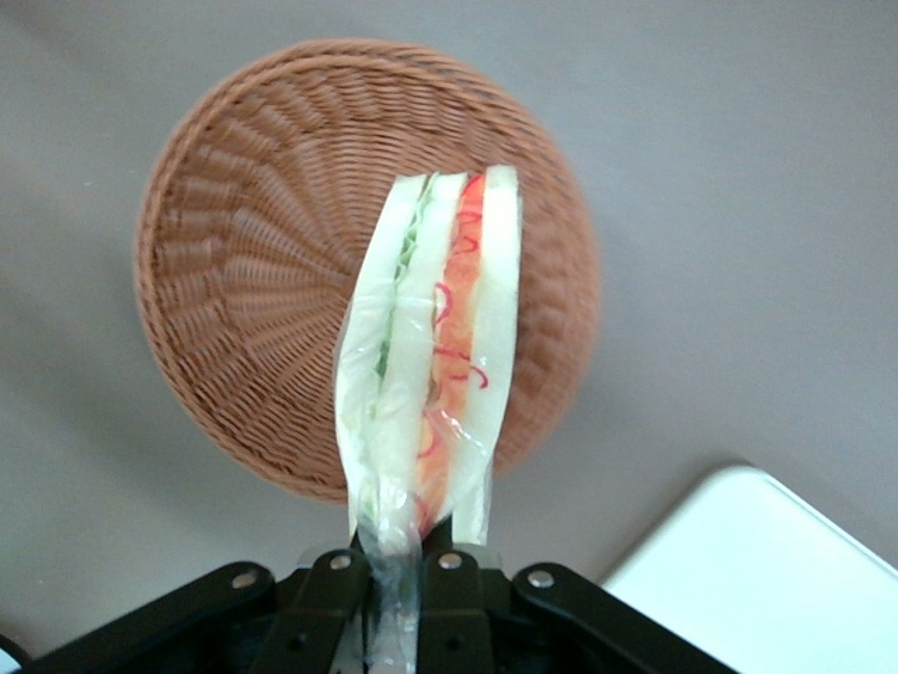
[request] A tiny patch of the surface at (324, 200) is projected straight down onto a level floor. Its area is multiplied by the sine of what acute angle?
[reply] 87°.
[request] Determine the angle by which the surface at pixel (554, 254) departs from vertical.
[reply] 29°.
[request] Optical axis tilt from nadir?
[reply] 14°.
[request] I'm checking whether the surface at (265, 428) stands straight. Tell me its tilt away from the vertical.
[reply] 33°.
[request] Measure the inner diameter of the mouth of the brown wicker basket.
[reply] 27.0 centimetres.
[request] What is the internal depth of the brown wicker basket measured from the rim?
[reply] 4.5 centimetres.
